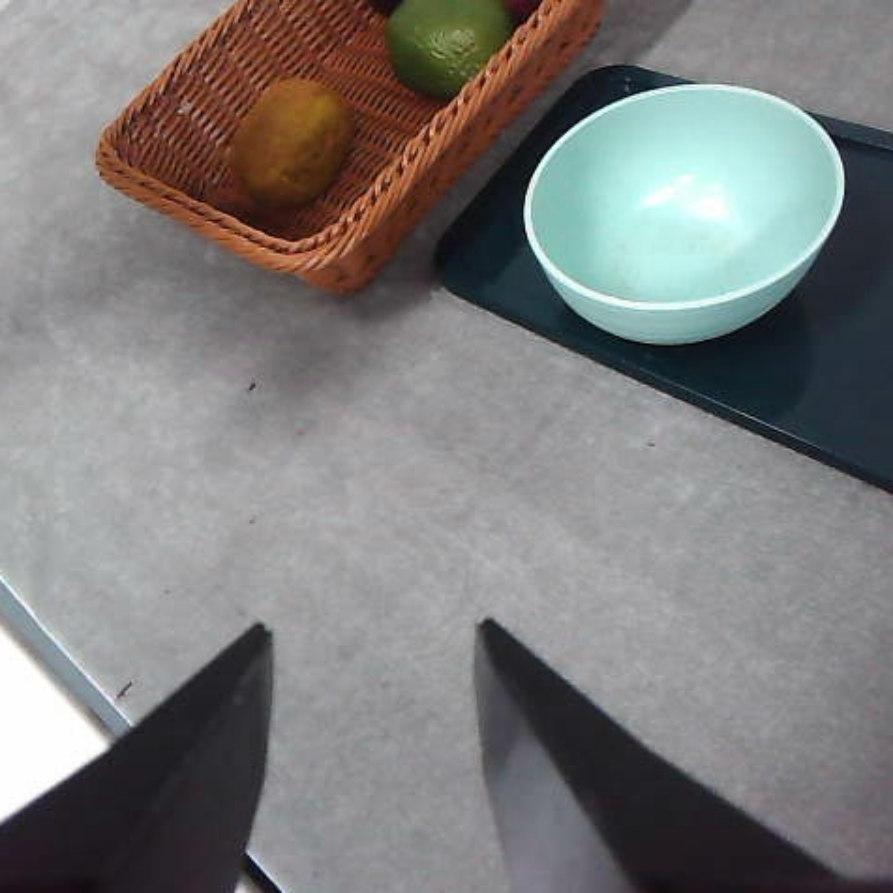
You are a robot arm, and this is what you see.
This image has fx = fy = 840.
Q: How wide is the mint-teal bowl from the gripper's point of view? Tell me briefly.
A: Best guess: 118 mm.
